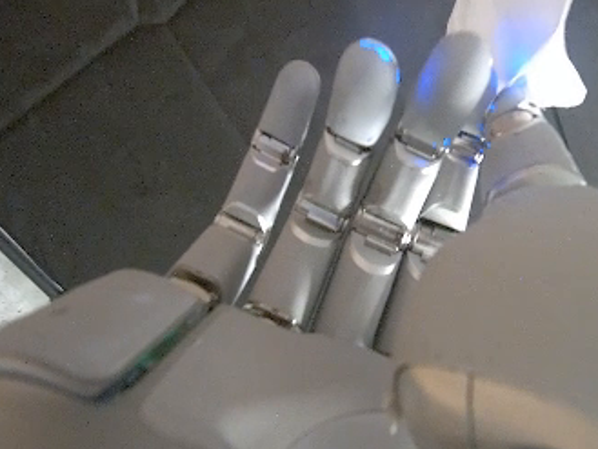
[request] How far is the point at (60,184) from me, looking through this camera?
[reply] Roughly 620 millimeters.
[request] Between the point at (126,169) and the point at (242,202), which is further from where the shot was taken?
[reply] The point at (126,169), it's more distant.
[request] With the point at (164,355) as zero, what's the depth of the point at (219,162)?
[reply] Close to 506 millimeters.
